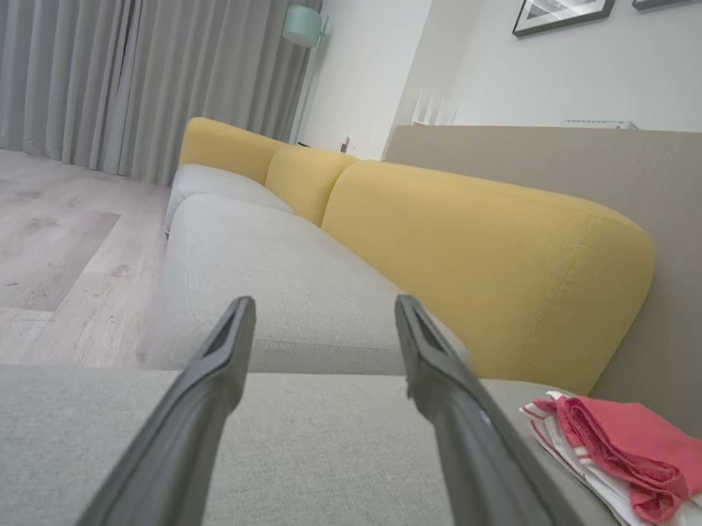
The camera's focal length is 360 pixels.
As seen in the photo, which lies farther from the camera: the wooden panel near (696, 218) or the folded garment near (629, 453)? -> the wooden panel
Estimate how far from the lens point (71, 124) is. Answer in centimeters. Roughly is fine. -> 276 centimeters
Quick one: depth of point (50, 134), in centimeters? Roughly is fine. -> 272 centimeters
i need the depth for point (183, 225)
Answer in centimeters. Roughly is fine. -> 98 centimeters
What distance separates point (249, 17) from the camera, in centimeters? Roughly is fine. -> 311 centimeters
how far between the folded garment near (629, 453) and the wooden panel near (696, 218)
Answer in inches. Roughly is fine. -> 27 inches
